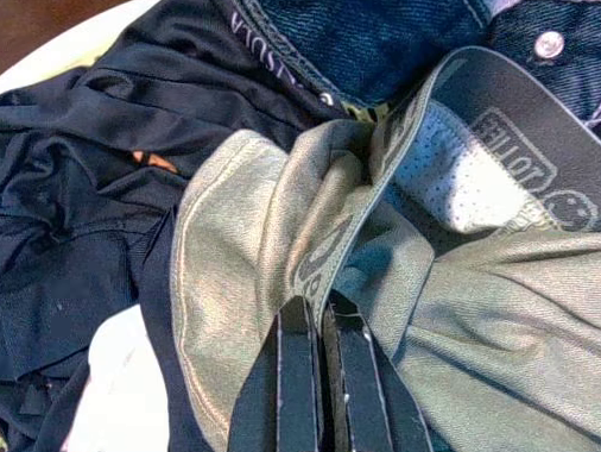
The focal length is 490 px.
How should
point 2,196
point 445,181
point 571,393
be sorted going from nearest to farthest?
1. point 571,393
2. point 445,181
3. point 2,196

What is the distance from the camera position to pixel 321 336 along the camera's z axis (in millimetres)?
92

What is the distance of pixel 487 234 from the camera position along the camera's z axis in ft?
0.472

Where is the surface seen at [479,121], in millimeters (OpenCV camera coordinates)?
(50, -29, 137)

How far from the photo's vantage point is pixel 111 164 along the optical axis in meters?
0.212

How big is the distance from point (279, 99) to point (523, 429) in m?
0.147

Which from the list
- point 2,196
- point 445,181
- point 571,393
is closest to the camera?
point 571,393

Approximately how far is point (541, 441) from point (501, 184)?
6.6 cm

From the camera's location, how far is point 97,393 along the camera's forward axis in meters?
0.201

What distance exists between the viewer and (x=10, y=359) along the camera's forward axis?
8.36 inches

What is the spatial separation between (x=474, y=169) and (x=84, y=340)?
17.8 cm

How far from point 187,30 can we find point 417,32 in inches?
4.32

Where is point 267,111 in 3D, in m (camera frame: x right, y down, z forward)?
(-0.014, -0.048, 0.202)

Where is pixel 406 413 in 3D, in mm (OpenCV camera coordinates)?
(16, 29, 74)

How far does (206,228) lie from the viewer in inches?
5.78

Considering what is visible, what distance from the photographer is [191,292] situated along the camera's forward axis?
14.0cm

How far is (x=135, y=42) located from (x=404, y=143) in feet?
0.461

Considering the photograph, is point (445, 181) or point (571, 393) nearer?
point (571, 393)

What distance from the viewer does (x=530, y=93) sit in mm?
130

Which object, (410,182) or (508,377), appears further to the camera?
(410,182)

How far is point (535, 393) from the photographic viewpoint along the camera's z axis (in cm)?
10.8

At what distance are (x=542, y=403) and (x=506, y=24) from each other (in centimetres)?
10.7

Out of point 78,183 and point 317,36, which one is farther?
point 78,183
